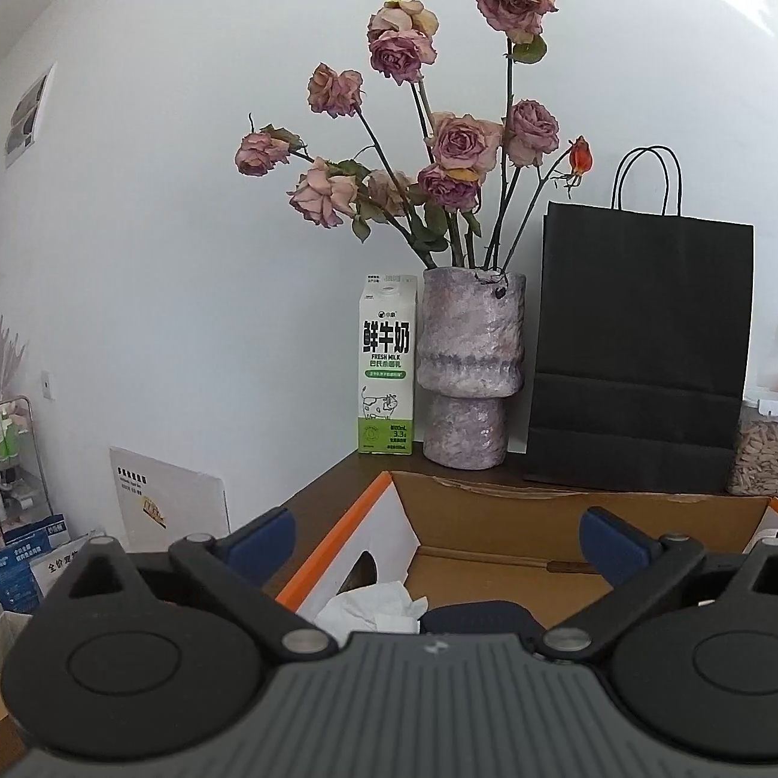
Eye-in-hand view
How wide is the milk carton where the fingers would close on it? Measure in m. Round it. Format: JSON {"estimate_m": 0.07}
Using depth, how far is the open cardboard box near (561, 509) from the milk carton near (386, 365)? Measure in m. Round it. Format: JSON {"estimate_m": 0.31}
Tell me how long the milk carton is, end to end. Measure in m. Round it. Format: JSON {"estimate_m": 0.24}
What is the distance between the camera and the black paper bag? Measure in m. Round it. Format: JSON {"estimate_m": 0.47}
